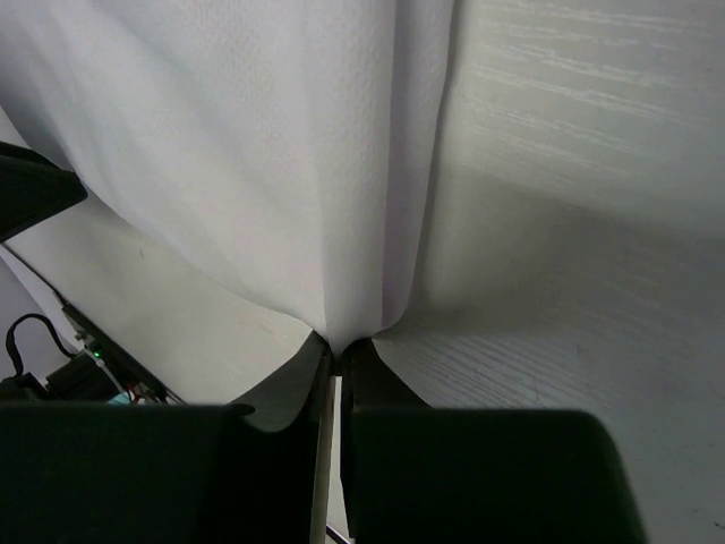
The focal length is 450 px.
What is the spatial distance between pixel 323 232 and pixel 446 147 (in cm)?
4.1

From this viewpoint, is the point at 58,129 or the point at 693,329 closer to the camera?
the point at 693,329

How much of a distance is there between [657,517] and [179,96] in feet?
0.572

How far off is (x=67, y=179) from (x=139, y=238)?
0.045 meters

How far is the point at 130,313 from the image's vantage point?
0.350m

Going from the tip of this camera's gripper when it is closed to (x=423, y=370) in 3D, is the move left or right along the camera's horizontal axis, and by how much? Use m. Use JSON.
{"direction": "right", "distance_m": 0.025}

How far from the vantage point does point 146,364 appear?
16.88 inches

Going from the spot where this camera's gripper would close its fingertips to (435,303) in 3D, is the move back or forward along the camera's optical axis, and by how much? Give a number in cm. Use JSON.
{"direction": "back", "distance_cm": 3.1}

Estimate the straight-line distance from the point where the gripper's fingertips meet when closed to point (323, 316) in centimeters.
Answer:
2.0

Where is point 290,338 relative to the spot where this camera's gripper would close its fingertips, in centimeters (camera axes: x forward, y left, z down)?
(3.9, 2.4, 0.9)

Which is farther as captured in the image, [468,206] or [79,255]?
[79,255]

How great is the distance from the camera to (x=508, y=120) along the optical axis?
7.9 cm

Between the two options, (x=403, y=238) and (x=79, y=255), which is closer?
(x=403, y=238)

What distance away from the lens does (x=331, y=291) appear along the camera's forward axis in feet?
0.401

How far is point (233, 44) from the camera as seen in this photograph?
4.19 inches

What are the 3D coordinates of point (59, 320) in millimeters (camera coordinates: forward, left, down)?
(642, 444, 60)

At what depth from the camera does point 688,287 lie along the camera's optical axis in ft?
0.247

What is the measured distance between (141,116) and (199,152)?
0.030m

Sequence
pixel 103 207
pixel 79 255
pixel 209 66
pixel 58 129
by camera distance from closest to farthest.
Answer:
1. pixel 209 66
2. pixel 58 129
3. pixel 103 207
4. pixel 79 255

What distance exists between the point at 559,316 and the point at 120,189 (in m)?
0.174

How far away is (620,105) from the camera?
2.64 inches

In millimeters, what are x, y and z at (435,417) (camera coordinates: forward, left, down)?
(33, -5, 10)

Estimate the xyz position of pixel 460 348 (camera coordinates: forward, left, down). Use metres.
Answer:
(0.122, -0.027, 0.019)

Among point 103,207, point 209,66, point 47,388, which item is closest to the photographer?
point 209,66

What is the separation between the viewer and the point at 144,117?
0.487 ft

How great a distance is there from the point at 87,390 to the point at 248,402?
1.593 ft

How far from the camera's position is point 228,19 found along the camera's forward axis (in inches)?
4.07
